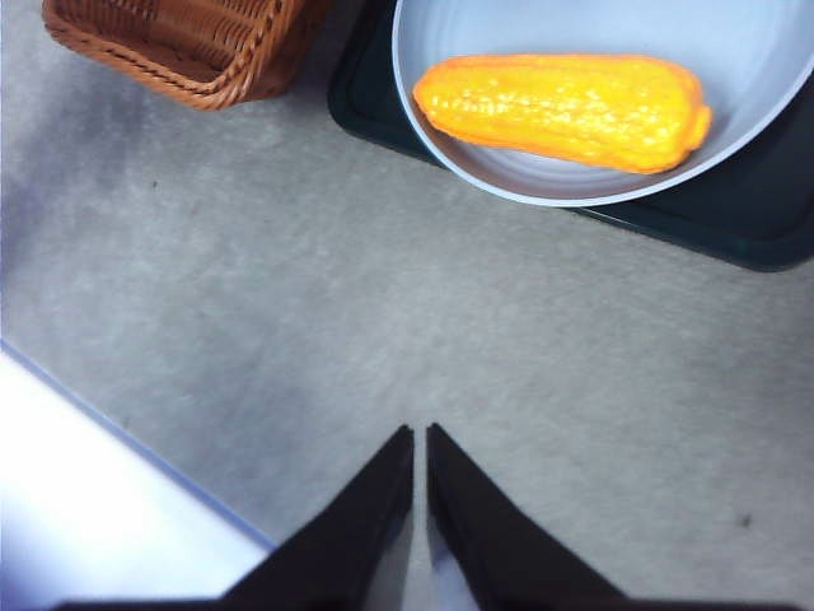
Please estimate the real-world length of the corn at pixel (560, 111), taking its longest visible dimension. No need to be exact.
137 mm.
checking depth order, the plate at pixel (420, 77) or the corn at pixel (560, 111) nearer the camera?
The corn.
